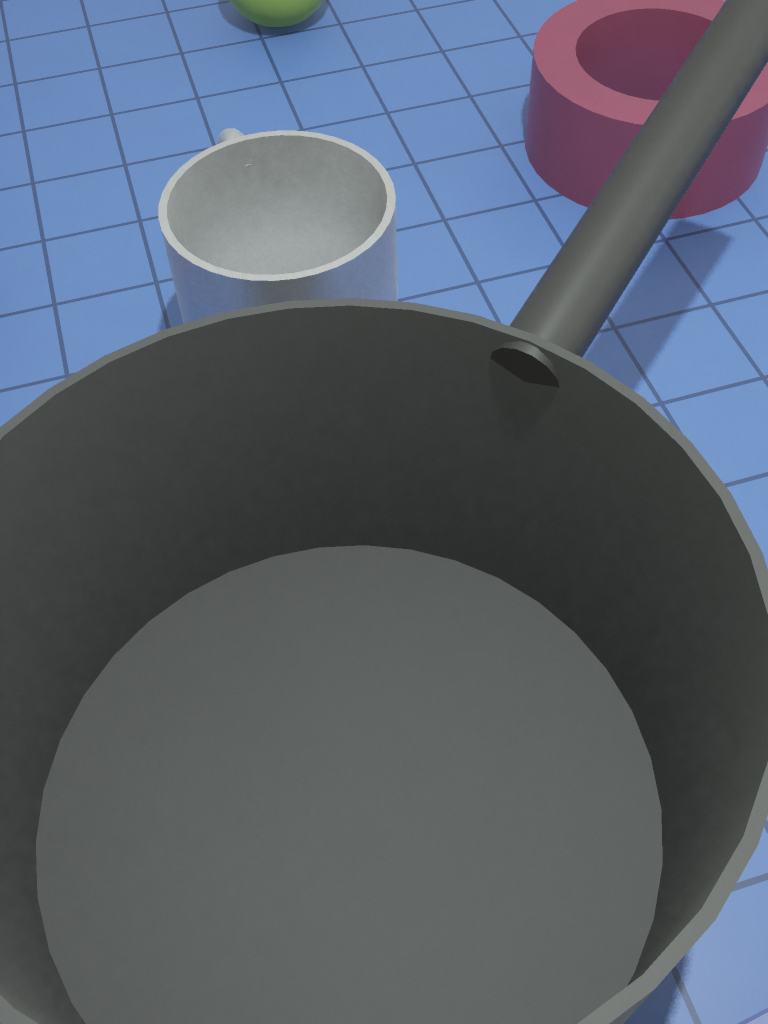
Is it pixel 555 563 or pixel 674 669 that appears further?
pixel 555 563

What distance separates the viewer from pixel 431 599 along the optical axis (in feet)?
1.212

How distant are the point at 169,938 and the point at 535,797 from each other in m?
0.114

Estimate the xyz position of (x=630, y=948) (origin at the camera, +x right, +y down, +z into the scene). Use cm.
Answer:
(6.9, 12.1, 30.0)

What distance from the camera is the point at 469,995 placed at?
11.57 inches

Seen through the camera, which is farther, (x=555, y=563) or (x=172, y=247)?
(x=172, y=247)

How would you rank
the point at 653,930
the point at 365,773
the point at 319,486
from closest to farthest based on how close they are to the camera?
1. the point at 653,930
2. the point at 365,773
3. the point at 319,486

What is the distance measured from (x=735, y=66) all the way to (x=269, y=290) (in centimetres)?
16.1

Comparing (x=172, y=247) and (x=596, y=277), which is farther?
(x=172, y=247)

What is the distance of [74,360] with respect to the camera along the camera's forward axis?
1.468ft

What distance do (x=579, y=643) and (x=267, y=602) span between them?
4.18 inches

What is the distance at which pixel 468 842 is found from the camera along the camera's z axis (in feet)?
1.046

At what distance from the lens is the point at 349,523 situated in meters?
0.373

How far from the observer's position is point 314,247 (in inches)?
17.67

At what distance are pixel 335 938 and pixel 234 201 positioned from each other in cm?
27.4

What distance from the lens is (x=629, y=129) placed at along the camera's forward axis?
45.9cm

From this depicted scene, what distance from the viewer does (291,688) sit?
350mm

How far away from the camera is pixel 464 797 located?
327 mm

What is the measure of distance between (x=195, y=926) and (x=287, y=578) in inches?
4.68

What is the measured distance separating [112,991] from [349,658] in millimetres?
121

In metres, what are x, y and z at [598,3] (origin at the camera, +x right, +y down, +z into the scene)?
(0.102, -0.242, 0.514)

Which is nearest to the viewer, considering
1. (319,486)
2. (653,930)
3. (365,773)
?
(653,930)

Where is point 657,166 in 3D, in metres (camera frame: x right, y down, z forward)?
(0.079, -0.099, 0.310)
